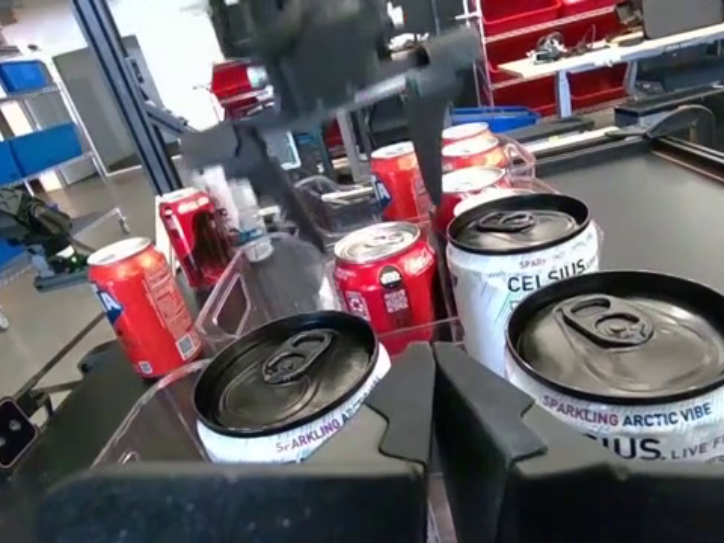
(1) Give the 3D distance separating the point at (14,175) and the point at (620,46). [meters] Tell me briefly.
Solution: Roughly 4.340 metres.
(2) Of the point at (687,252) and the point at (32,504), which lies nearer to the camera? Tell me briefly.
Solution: I'd say the point at (32,504).
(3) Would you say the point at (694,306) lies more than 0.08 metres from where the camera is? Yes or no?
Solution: yes
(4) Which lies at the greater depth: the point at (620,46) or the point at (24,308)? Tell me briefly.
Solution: Probably the point at (24,308).
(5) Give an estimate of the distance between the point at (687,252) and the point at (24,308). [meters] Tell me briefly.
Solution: It comes to 4.141 metres.
